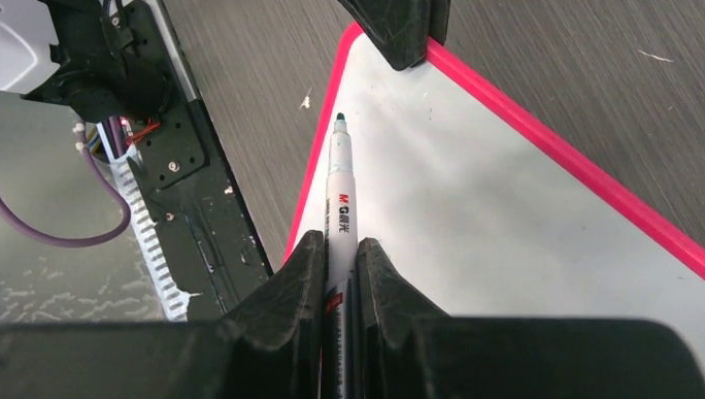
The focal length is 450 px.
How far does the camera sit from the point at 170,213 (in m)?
0.460

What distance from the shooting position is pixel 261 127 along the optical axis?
1.441 feet

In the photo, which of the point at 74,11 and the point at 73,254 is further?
the point at 73,254

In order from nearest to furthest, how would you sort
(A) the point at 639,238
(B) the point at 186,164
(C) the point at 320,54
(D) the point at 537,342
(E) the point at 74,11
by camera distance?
(D) the point at 537,342 < (A) the point at 639,238 < (E) the point at 74,11 < (C) the point at 320,54 < (B) the point at 186,164

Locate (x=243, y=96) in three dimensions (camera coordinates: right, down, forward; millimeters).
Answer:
(-109, -103, 445)

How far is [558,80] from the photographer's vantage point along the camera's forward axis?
0.363 metres

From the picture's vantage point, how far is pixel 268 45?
0.436 meters

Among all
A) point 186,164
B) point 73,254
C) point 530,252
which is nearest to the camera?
point 530,252

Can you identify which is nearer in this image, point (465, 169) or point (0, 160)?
point (465, 169)

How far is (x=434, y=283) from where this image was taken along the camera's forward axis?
206 millimetres

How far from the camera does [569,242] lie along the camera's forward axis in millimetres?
160

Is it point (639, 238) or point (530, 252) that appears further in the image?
point (530, 252)

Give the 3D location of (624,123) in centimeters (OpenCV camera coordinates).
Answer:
(21.5, -6.1, 35.0)

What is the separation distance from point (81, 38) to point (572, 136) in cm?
39.4

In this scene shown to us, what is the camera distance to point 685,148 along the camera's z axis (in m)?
0.338

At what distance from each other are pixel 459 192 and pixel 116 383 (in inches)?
6.33

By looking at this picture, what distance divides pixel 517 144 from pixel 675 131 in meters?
0.268

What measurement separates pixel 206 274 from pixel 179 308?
0.050 metres

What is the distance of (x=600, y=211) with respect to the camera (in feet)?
0.489

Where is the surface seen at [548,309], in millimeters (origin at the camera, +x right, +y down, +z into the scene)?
(78, 44, 176)

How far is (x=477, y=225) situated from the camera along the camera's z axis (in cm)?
18.2

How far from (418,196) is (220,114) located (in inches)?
12.55

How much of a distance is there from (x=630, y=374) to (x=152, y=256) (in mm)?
500
